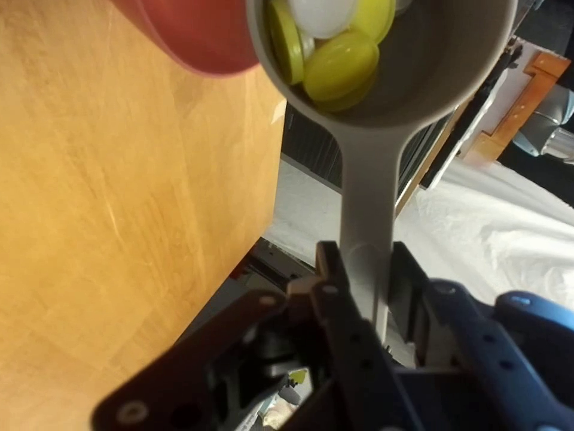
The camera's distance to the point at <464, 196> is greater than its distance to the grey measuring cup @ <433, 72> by 202 centimetres.
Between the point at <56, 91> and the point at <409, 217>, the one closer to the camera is the point at <56, 91>.
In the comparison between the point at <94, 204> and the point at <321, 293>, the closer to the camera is the point at <321, 293>.
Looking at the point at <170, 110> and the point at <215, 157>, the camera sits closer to the point at <170, 110>.
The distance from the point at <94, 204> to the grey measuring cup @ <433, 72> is 21 centimetres.
